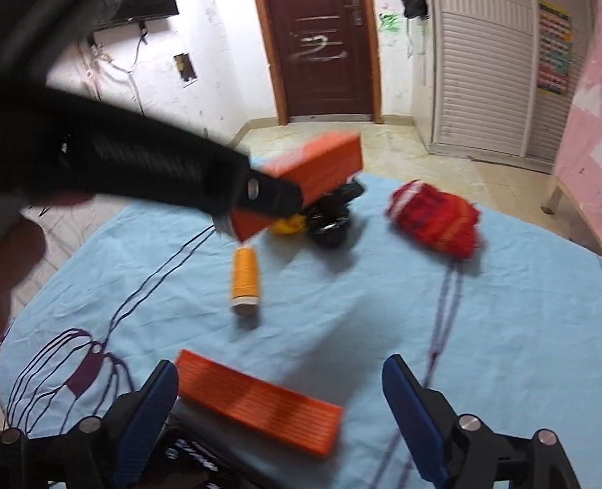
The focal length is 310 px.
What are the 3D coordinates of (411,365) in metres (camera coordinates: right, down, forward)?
(0.064, 0.066, 0.154)

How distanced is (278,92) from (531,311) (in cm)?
261.6

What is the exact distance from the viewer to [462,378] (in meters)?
0.143

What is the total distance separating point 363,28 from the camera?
1.933 m

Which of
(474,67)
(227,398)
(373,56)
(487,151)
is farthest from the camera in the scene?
(373,56)

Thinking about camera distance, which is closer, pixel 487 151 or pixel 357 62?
pixel 487 151

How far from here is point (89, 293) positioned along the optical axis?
218 mm

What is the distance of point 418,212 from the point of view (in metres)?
0.226

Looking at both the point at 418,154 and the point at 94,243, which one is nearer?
the point at 94,243

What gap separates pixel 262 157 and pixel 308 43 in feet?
3.546

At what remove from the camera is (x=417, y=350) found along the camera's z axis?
0.528 ft

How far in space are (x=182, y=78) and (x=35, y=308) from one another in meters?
1.733

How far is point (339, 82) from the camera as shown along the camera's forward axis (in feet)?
7.527

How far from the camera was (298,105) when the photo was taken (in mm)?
2494

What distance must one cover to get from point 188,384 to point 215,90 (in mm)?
2251

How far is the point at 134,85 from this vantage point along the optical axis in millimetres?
1128

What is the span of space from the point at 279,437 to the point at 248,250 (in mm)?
133

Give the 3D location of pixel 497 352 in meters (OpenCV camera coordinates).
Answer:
(0.123, 0.061, 0.151)

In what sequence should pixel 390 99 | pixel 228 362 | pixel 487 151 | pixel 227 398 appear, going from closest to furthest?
pixel 227 398, pixel 228 362, pixel 487 151, pixel 390 99

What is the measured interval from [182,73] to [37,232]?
187.3cm

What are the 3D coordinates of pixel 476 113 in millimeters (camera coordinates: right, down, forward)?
(1180, -910, 1674)

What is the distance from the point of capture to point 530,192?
1.566m

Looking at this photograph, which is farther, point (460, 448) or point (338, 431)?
point (338, 431)
